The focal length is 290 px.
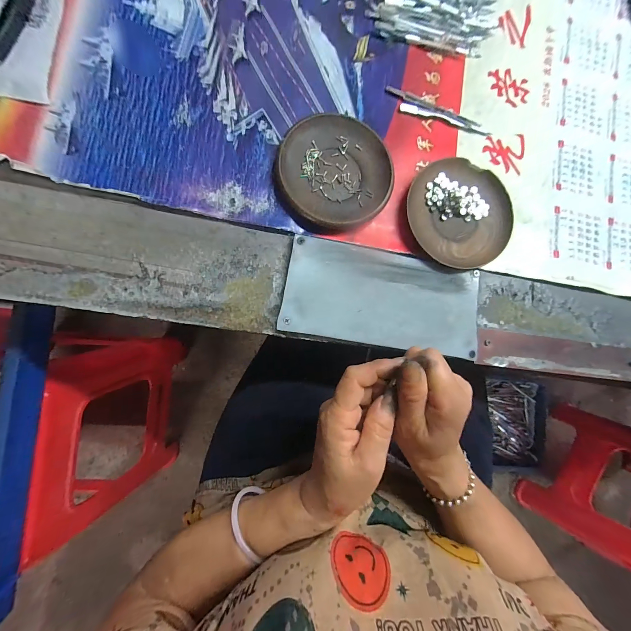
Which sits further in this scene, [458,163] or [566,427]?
[566,427]

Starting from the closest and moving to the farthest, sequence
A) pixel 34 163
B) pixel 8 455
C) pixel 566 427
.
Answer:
pixel 34 163 → pixel 8 455 → pixel 566 427

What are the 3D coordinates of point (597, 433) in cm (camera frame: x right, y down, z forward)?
(85.8, 35.8, 88.7)

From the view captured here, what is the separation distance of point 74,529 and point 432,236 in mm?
676

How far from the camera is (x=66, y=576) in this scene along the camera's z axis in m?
0.849

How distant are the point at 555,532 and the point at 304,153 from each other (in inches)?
60.88

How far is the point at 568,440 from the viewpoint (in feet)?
3.219

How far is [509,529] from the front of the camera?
0.294 m

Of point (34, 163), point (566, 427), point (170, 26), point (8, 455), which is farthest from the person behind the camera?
point (566, 427)

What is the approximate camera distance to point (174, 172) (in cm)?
27.6

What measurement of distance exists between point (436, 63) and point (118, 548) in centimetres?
145.7

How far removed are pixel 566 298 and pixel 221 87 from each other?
430mm

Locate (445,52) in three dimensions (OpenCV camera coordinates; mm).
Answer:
(149, -300, 332)

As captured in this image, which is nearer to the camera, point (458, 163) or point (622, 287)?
point (458, 163)

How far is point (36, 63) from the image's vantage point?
10.38 inches

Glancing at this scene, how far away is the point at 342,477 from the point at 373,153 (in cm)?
29.8

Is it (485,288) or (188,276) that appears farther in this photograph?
(485,288)

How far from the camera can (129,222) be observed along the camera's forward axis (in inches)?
10.41

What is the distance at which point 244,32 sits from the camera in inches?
11.74

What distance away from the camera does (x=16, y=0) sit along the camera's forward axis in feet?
0.867

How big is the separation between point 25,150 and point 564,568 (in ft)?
6.074

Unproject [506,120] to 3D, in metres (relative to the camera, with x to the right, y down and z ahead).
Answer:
(0.220, -0.225, 0.336)

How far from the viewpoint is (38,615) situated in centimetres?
80.7
